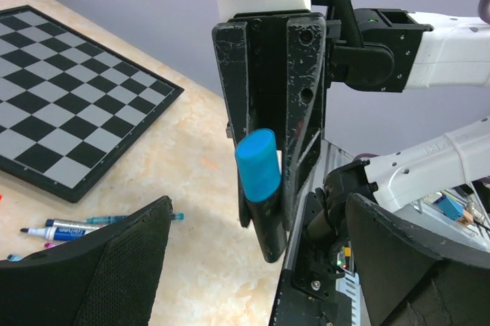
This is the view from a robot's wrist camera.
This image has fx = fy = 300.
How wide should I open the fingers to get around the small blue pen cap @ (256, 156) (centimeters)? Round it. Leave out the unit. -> 2
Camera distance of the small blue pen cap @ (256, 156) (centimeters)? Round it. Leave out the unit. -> 14
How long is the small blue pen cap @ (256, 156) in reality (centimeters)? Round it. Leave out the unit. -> 4
